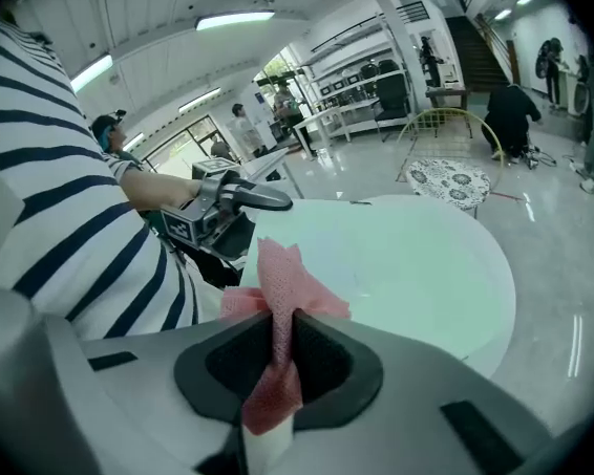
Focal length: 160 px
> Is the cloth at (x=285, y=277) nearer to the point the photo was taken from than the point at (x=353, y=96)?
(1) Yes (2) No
1
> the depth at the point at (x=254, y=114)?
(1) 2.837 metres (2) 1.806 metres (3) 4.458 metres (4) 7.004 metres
3
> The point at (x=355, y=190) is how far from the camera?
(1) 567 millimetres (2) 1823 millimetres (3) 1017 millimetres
2
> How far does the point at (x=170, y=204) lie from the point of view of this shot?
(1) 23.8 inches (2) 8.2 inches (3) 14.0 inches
2
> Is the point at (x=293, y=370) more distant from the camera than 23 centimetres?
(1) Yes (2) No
2
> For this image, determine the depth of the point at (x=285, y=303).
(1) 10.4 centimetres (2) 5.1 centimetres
1
